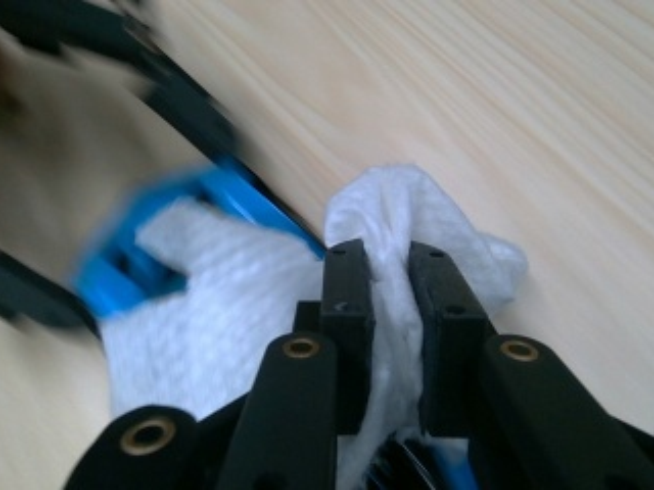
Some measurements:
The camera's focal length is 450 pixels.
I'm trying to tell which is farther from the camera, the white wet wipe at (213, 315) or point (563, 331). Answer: point (563, 331)
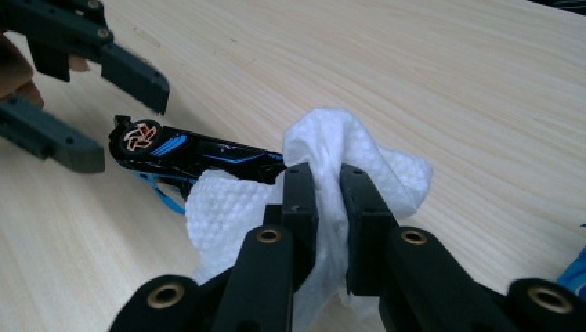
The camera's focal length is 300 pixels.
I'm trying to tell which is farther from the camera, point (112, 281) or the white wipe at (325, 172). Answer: point (112, 281)
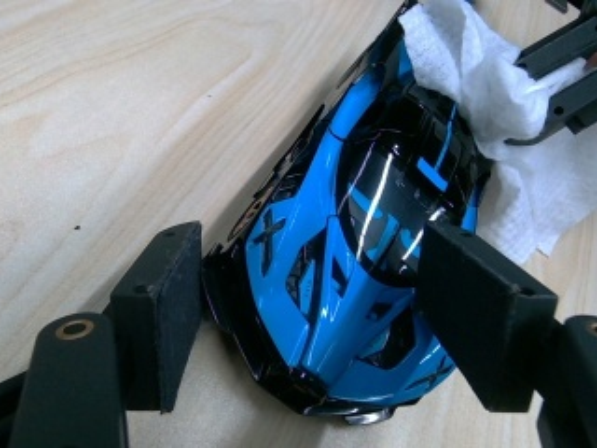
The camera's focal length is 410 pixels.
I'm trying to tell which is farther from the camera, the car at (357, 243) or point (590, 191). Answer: point (590, 191)
